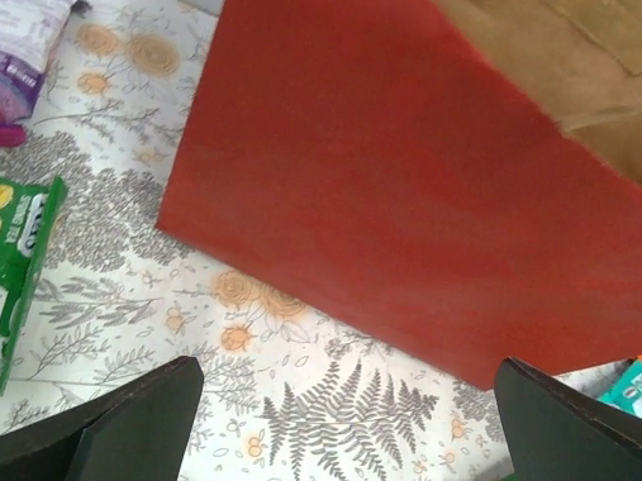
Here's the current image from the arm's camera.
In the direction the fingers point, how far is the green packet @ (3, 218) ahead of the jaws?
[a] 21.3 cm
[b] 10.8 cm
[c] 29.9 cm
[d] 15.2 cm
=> d
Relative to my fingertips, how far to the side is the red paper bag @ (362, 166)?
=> Right 0.6 cm
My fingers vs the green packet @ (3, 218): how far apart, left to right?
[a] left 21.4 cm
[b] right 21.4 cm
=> a
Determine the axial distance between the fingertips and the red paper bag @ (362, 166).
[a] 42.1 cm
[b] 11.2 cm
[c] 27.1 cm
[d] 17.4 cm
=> b
